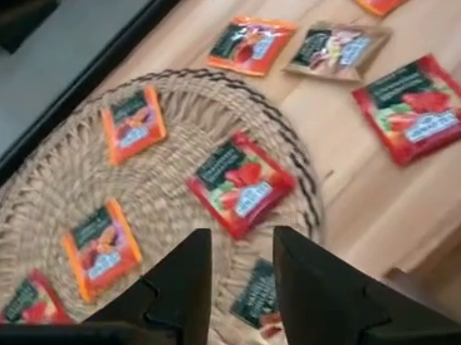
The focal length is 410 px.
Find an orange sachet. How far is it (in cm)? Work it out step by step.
Position in the image: (133, 123)
Opposite edges: (107, 139), (159, 110)
Apparent size = sqrt((159 - 107)^2 + (139 - 110)^2) = 60 px
Actual size ≈ 6.4 cm
Distance from the camera = focal length * actual size / apparent size = 410 * 6.4 / 60 = 43.7 cm
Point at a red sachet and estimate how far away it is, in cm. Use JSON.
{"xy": [421, 112], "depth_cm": 28.8}
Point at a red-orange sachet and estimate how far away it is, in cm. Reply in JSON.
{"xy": [253, 39], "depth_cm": 40.1}
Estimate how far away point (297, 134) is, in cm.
33.4
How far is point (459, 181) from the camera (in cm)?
26.2
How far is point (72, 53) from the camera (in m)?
2.258
